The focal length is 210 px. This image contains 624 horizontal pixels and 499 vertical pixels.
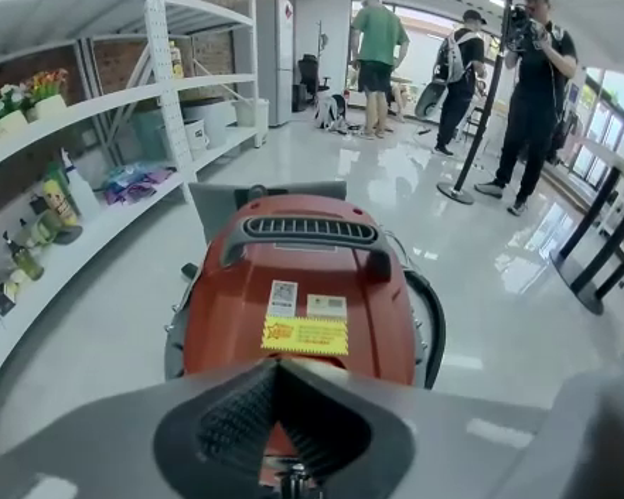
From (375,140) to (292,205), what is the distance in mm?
2438

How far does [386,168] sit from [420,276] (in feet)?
3.685

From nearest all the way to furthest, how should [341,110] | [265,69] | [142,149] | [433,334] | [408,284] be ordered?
1. [433,334]
2. [408,284]
3. [142,149]
4. [265,69]
5. [341,110]

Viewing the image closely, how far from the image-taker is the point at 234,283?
149 millimetres

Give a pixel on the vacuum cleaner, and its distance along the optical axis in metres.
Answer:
(303, 303), 0.149 metres

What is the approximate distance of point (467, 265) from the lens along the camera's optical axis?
33.24 inches

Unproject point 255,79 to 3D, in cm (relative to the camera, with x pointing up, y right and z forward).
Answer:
(129.7, -38.8, 135.0)

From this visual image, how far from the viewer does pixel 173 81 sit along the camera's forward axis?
655 millimetres

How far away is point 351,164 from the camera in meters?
1.560

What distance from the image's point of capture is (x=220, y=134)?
111.0cm

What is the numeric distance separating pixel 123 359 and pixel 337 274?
65.0 centimetres

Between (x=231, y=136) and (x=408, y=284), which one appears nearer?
(x=408, y=284)

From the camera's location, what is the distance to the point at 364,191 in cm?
123.8

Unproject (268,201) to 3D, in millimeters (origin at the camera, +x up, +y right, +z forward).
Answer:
(55, -49, 236)

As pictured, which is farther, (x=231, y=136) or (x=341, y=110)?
(x=341, y=110)

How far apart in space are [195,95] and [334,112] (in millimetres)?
1504

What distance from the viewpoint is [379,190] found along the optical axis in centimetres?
127.5

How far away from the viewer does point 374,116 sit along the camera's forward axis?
7.285 feet
